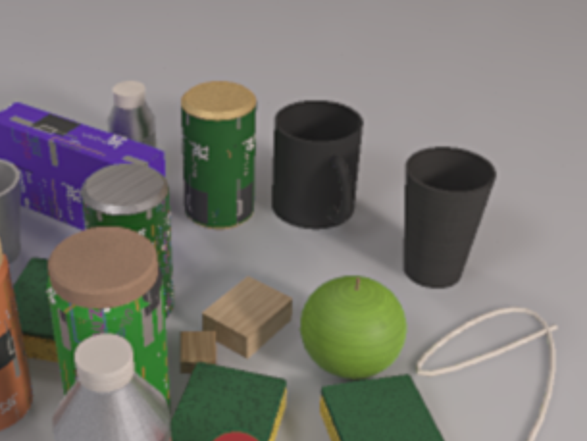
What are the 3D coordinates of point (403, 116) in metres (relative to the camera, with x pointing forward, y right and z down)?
(1.009, 0.117, -0.113)

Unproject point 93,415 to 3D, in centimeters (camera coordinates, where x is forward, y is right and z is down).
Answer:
(45.6, -10.5, 10.2)

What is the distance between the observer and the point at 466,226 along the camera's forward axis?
0.726 meters

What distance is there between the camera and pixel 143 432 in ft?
1.526

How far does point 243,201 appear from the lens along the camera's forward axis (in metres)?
0.812

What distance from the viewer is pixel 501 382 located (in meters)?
0.683

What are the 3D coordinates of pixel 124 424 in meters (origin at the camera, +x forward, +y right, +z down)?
(0.459, -0.089, 0.107)

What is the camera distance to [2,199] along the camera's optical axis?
72.1 centimetres

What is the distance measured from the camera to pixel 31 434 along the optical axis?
2.012 ft

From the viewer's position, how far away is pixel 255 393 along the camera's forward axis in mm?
621

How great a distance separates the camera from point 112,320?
533 mm

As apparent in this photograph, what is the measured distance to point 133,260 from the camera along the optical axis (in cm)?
54.7
